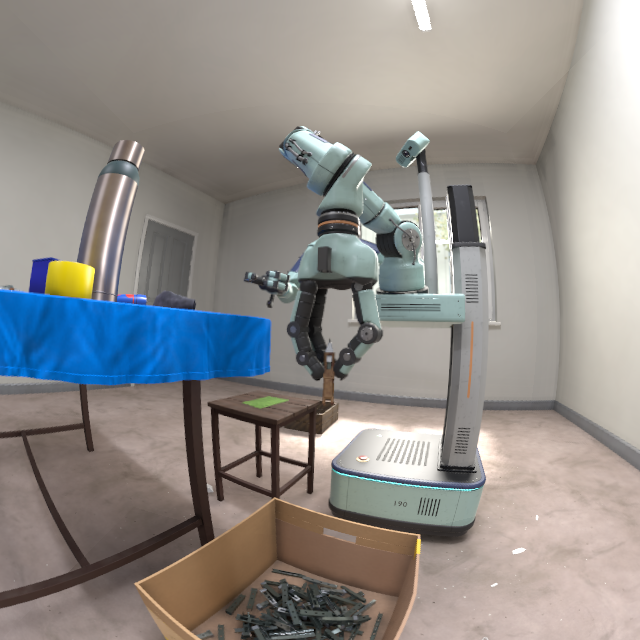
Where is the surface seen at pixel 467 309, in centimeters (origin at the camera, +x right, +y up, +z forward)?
(46.8, 3.3, 79.2)

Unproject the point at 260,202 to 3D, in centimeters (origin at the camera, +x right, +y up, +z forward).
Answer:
(-85.2, 168.2, 365.2)

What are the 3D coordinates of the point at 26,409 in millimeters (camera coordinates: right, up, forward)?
(-2245, -685, 1164)

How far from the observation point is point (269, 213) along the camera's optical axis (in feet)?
11.69

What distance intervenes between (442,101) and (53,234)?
3770mm

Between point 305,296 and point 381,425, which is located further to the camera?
point 381,425

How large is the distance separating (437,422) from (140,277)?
3439 mm

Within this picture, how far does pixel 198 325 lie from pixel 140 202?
10.671 ft

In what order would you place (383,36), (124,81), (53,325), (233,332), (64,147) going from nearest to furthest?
(53,325), (233,332), (383,36), (124,81), (64,147)

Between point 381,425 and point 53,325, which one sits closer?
point 53,325

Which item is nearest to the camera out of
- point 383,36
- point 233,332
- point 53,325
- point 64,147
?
point 53,325

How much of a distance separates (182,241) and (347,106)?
263.3cm

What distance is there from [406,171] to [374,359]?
2.20m

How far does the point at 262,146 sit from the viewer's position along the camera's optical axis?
2.55m

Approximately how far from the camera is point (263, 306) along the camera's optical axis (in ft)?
11.44

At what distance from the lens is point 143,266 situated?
276.9 centimetres

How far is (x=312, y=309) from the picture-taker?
0.40 m

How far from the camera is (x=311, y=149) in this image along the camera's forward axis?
0.39 metres

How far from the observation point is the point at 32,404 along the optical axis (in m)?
1.29

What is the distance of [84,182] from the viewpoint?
1894mm

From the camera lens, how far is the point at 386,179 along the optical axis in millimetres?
2902

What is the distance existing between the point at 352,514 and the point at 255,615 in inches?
19.44

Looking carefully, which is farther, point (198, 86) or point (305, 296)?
point (198, 86)
